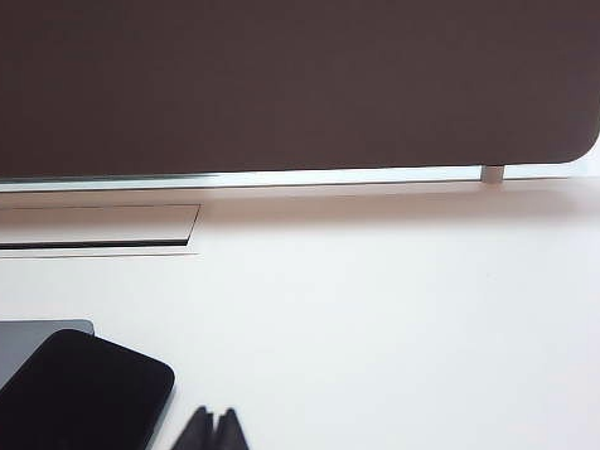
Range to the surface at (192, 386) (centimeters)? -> Approximately 35.2 cm.
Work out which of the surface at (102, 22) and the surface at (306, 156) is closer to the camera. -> The nearer one is the surface at (102, 22).
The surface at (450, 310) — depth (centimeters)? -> The camera is 42.4 cm from the surface at (450, 310).
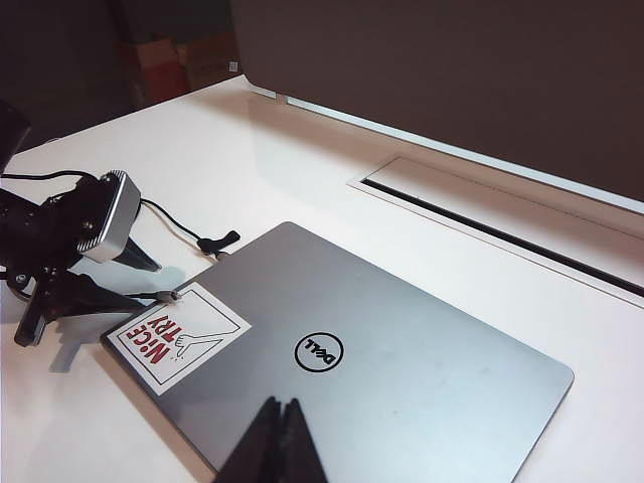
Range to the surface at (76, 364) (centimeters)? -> Approximately 40.1 cm.
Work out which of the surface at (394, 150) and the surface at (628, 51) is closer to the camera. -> The nearer one is the surface at (628, 51).
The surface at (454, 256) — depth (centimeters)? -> The camera is 49.1 cm from the surface at (454, 256).
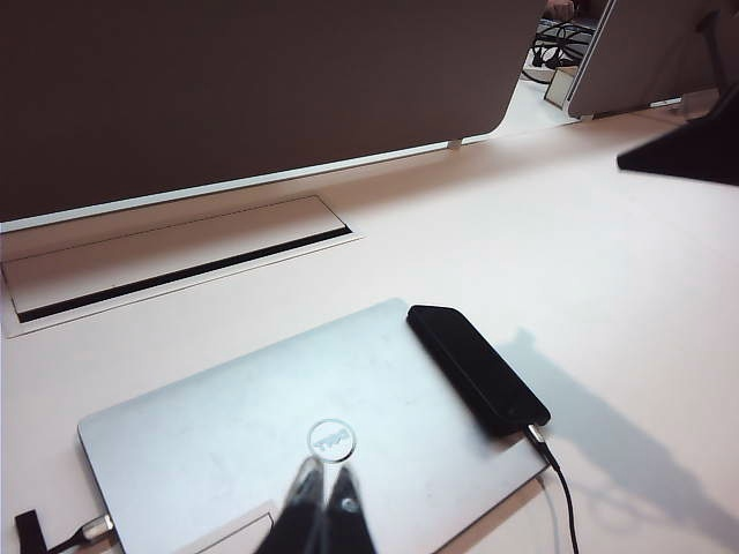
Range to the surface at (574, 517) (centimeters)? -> Approximately 43.9 cm.
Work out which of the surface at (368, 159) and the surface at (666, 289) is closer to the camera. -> The nearer one is the surface at (666, 289).
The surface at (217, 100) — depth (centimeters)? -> The camera is 58.9 cm from the surface at (217, 100).
